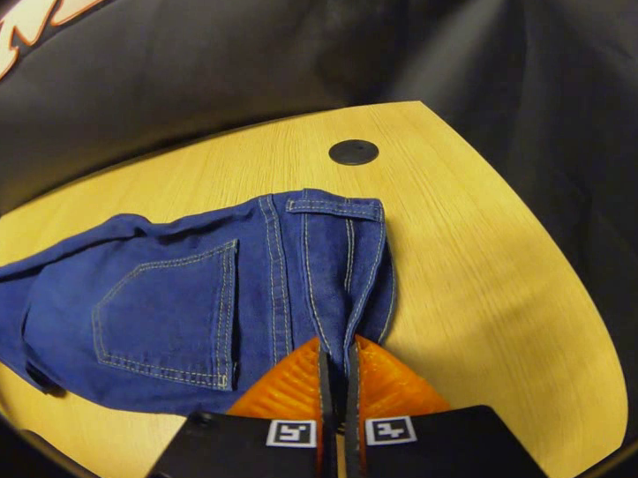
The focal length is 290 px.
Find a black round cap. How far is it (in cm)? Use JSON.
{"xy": [354, 152], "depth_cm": 32.5}
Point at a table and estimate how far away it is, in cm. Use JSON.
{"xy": [479, 269], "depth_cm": 20.4}
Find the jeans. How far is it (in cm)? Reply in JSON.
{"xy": [171, 304], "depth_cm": 16.9}
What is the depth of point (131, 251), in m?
0.203
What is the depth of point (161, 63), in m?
0.270
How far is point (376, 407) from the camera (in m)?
0.079
